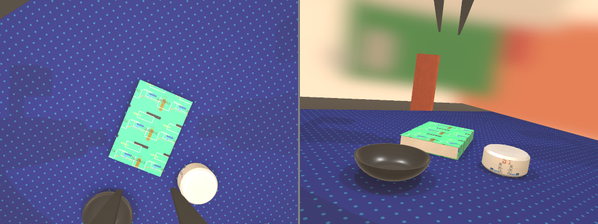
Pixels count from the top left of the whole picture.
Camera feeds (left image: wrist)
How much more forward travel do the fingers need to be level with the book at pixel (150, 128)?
217mm or so.

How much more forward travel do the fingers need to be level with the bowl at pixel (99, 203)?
236mm or so.

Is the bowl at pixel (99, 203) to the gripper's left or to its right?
The answer is left.

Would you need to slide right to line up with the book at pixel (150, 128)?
yes

